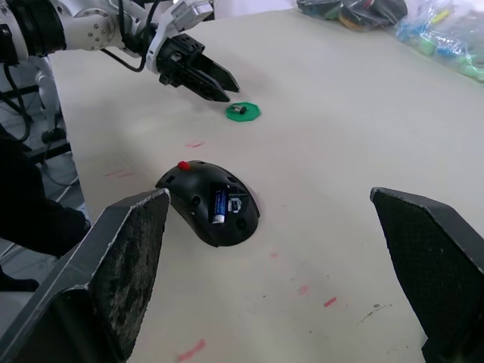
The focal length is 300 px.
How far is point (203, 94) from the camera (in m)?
0.402
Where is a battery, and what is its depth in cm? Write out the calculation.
Pixel: (221, 194)
Edges: (218, 223), (222, 189)
Span in the image = sqrt((222 - 218)^2 + (223 - 189)^2) = 34 px
Real span ≈ 3.0 cm
Distance from the camera = focal length * real span / span in the image = 300 * 3.0 / 34 = 26.5 cm
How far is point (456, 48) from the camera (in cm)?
53.7
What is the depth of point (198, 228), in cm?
24.8
